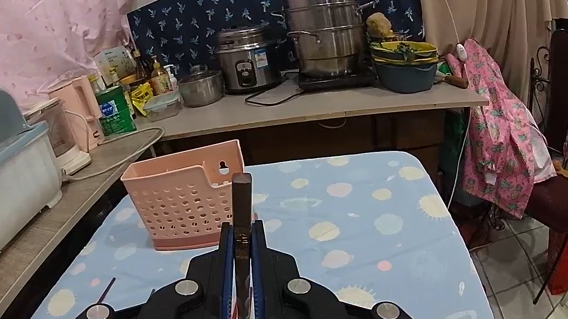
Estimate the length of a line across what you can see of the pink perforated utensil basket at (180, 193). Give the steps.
Real size ~ 15.9 cm
Edge pixels: (178, 152), (199, 247)
Apparent size = sqrt((199 - 178)**2 + (247 - 152)**2) = 97 px
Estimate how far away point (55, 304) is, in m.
0.38
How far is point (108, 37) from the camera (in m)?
1.21
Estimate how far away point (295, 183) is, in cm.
55.8
